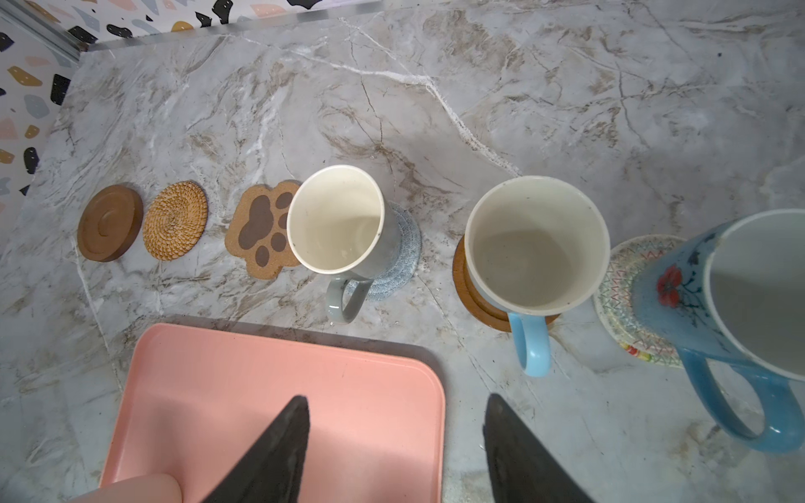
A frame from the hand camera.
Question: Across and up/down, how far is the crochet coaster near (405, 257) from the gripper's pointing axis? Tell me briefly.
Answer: It's 1.3 centimetres to the right and 5.5 centimetres down.

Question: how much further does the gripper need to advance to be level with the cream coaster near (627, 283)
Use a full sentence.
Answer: The axial distance from the jaws to the cream coaster near (627, 283) is 14.5 centimetres.

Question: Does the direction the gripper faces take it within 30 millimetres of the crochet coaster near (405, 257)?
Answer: no

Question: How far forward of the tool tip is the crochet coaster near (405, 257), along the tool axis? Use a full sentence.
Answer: Along the gripper's pointing direction, the crochet coaster near (405, 257) lies ahead of the fingertips by 20.4 centimetres.

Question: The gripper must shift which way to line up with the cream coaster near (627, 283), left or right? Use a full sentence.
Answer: To grasp the cream coaster near (627, 283), the jaws have to slide right.

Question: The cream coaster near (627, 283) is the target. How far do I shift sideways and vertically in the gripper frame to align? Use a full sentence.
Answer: It's 20.6 centimetres to the right and 4.9 centimetres down in the gripper's frame.

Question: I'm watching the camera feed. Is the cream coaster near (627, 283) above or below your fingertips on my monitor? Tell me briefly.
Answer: In the picture, the cream coaster near (627, 283) is above the fingertips.

